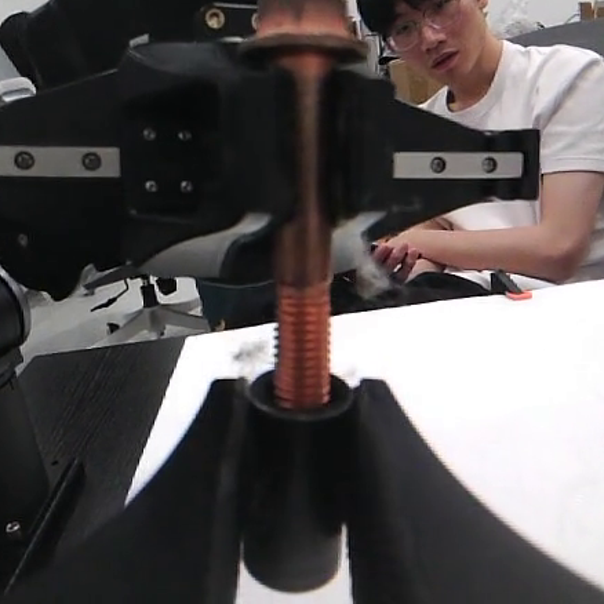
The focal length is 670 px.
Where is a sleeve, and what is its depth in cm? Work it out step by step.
Position in the image: (582, 117)
Opposite edges: (584, 53), (584, 170)
Size in pixels = 170 - 53 = 117 px
True size: about 16.1 cm
Depth = focal length * true size / size in pixels = 670 * 16.1 / 117 = 92.2 cm
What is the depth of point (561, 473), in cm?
40.7
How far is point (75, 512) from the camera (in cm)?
44.0
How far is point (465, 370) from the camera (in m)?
0.546
